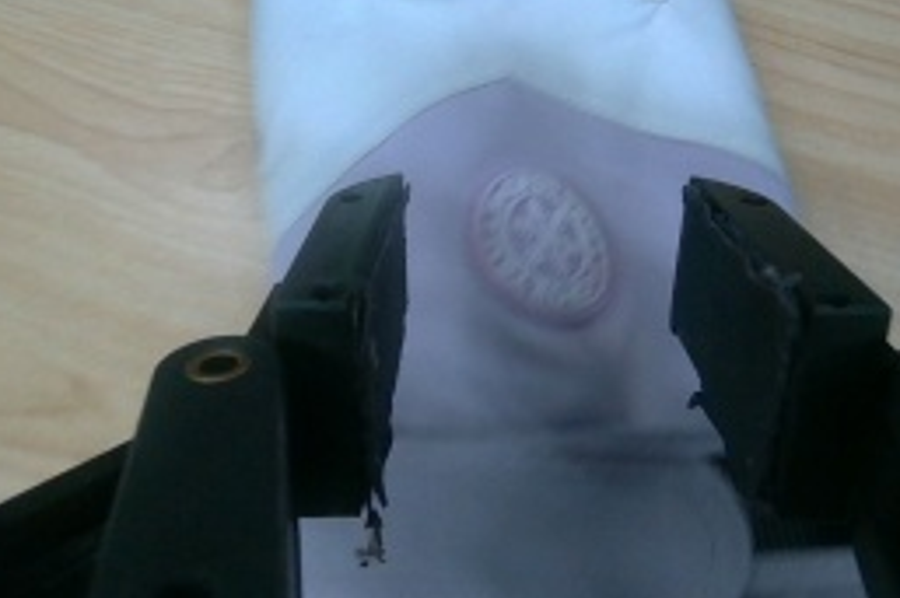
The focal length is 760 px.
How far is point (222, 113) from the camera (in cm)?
18.8
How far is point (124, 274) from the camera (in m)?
0.170
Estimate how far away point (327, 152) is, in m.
0.137
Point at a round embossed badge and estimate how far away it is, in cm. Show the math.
Pixel: (541, 246)
Edge pixels: (478, 244), (607, 244)
Apparent span = 607 - 478 = 129 px
Actual span ≈ 2.0 cm
Depth = focal length · actual span / apparent span = 760 · 2.0 / 129 = 11.8 cm
